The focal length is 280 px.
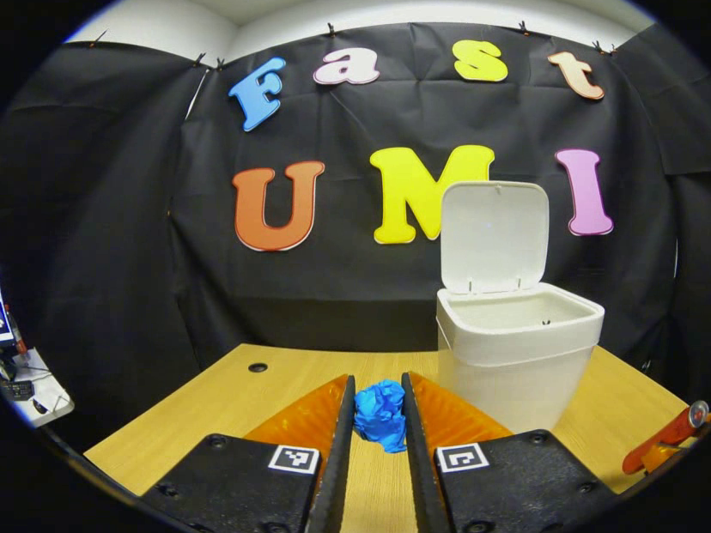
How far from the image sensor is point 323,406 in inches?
4.32

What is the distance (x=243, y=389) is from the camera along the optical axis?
21.46 inches

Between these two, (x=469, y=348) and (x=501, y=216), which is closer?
(x=469, y=348)

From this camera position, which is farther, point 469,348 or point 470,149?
point 470,149

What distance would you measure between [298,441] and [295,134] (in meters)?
0.884

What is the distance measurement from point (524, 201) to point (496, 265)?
0.434 feet

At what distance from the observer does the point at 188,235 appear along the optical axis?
31.00 inches

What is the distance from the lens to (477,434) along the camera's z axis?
7.5 cm

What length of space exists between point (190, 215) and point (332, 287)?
0.555m

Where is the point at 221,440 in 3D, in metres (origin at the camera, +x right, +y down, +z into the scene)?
(-0.048, 0.066, 0.067)

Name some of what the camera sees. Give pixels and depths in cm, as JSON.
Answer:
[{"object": "paper", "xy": [381, 413], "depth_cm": 10.9}, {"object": "desk", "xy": [214, 402], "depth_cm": 47.9}, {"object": "bin", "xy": [518, 350], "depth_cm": 22.9}]

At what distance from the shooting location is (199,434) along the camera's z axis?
36.1 centimetres

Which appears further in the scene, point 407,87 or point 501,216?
point 407,87

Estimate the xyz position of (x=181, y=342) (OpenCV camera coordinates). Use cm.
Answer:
(-62.0, 30.2, 79.5)

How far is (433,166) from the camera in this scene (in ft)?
2.313

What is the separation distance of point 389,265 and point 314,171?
14.95 inches

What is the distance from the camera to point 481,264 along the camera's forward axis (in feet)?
1.355

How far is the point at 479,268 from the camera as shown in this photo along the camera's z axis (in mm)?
414
